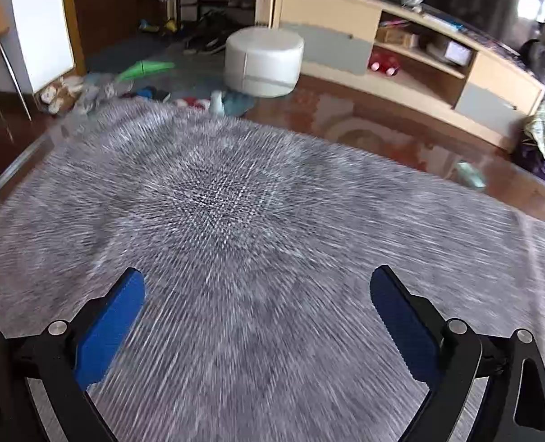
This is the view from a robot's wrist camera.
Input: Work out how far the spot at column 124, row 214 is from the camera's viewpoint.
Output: It's roughly 7.4 inches from the lens.
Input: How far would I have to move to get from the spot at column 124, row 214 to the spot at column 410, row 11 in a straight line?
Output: Straight line: 56.6 inches.
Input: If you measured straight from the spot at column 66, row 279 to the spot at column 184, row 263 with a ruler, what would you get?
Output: I'd say 3.4 inches.
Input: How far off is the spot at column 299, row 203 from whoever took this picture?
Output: The spot at column 299, row 203 sits about 8.5 inches away.
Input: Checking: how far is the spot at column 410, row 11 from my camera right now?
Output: The spot at column 410, row 11 sits about 35.9 inches away.
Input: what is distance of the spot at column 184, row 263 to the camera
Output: 6.8 inches or so.
